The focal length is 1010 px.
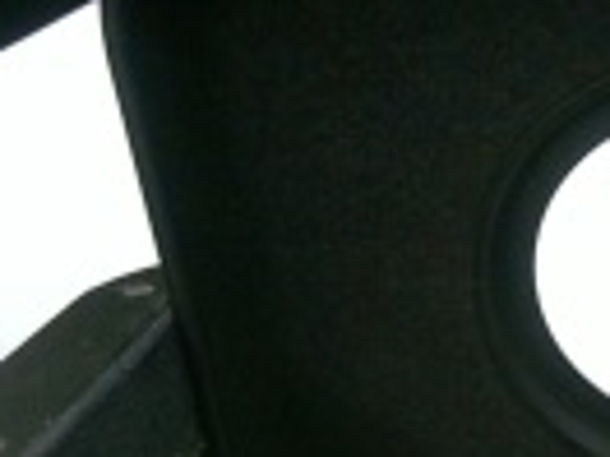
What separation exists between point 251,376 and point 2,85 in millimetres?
360

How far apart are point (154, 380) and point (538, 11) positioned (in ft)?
0.138

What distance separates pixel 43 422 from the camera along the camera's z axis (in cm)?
7.4

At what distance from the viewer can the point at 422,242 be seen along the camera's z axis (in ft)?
0.242

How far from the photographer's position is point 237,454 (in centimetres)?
8.6

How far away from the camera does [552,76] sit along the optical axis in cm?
6.7

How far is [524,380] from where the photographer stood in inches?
2.99

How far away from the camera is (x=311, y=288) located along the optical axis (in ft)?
0.256

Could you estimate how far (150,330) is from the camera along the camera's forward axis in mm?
86

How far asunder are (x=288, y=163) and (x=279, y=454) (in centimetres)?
2.5

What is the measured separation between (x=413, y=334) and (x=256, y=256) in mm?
13

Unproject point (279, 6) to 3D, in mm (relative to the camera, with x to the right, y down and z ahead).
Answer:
(-1, -15, 73)

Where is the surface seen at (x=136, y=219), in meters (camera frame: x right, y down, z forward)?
(-0.051, -0.002, 0.344)

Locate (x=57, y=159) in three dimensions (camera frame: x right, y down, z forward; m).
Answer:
(-0.081, -0.022, 0.380)

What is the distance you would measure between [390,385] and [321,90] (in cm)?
2.3

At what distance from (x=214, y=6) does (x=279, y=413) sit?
0.031 m

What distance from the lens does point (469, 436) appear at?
7.9 cm

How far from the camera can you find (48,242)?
35.2 centimetres
